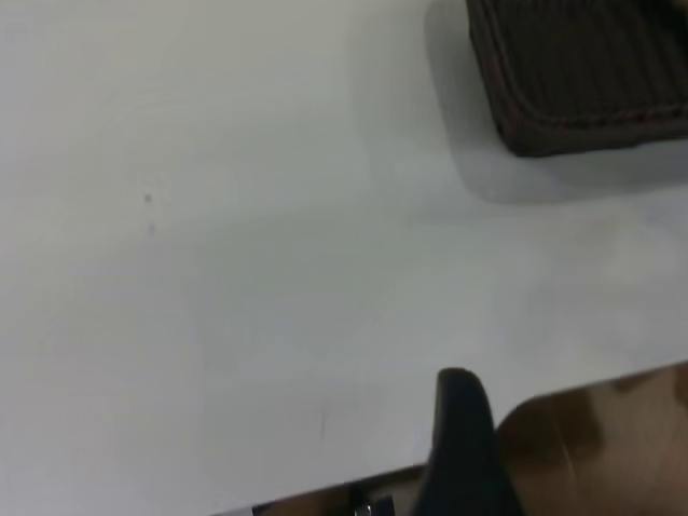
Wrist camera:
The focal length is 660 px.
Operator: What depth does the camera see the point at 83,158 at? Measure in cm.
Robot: That's 51.2 centimeters.
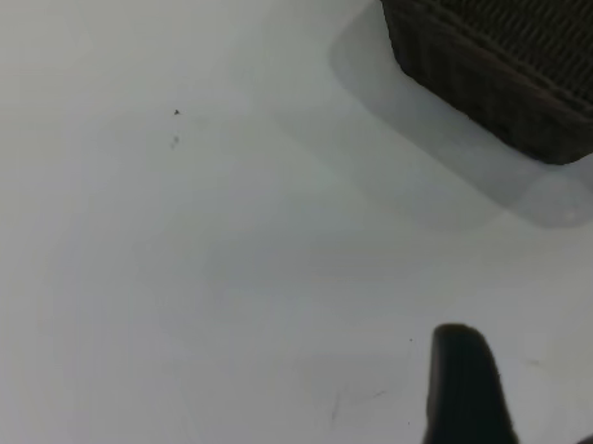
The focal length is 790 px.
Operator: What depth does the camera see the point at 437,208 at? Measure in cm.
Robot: That's 47.1 centimeters.
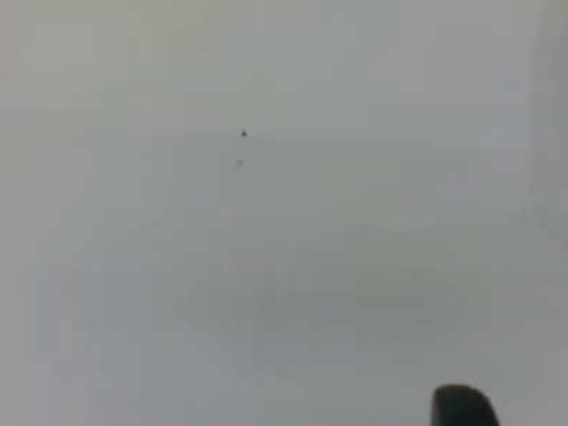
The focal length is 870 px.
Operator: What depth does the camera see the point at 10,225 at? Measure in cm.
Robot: That's 49.1 centimeters.
